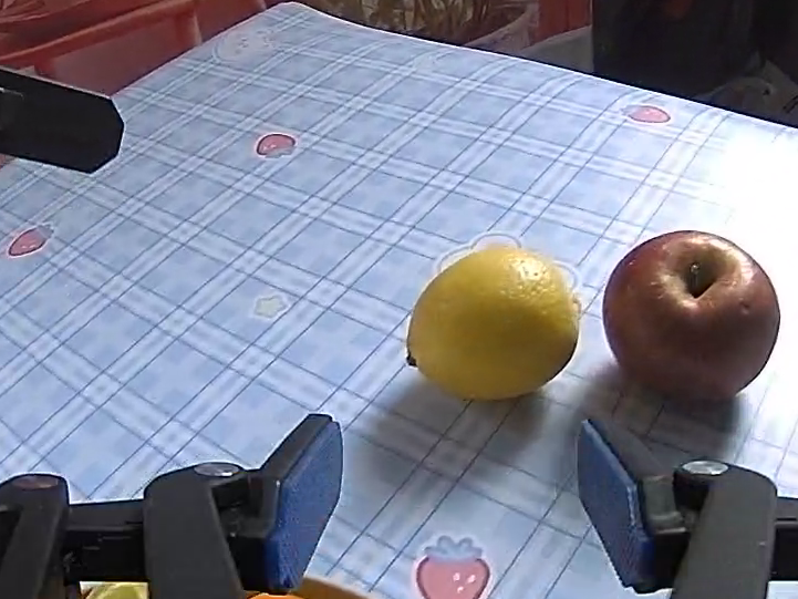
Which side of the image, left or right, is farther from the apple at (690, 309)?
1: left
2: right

1: left

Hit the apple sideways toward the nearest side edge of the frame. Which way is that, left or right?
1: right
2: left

1: right

